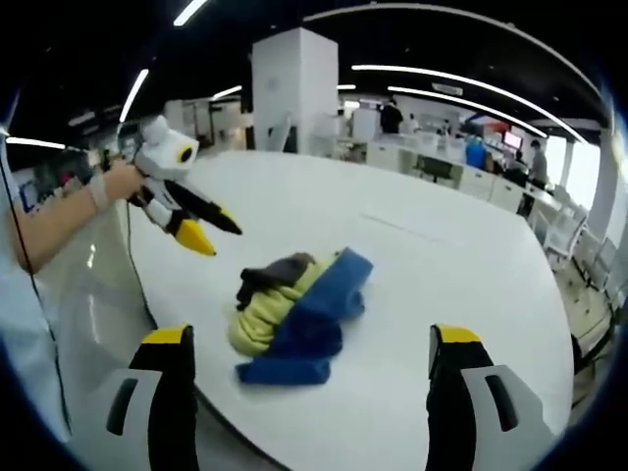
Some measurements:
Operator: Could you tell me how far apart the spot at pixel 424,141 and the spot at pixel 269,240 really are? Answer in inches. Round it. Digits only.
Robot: 88
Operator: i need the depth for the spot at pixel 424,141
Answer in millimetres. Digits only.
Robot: 1895
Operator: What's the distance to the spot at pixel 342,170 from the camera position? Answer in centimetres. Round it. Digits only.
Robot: 104
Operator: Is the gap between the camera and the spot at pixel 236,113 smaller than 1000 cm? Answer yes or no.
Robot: yes
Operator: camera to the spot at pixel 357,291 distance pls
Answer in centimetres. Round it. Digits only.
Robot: 30
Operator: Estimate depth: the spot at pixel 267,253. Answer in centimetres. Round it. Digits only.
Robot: 45
